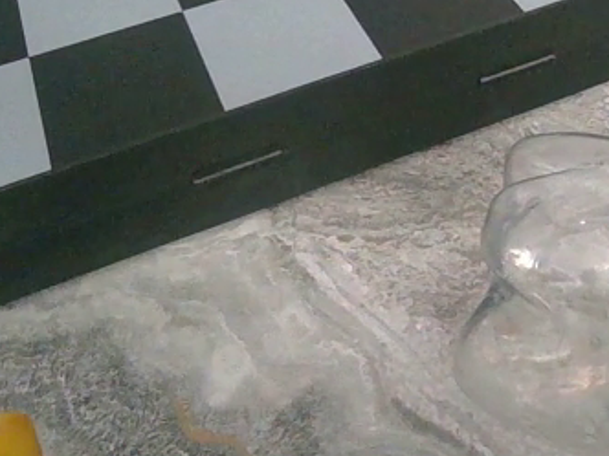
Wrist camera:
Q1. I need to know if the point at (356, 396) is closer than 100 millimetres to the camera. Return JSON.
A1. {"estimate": false}

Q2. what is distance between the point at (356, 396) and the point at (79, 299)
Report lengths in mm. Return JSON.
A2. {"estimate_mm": 76}

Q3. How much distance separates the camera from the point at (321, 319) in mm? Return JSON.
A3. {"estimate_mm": 180}

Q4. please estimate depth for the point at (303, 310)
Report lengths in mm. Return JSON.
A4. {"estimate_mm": 182}

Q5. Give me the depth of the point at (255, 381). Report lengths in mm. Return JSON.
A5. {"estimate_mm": 173}

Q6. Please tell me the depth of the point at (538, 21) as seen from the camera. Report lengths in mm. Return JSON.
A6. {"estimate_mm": 178}

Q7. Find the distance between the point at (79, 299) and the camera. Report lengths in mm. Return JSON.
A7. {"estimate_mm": 191}

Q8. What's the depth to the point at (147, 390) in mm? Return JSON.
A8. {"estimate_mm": 175}

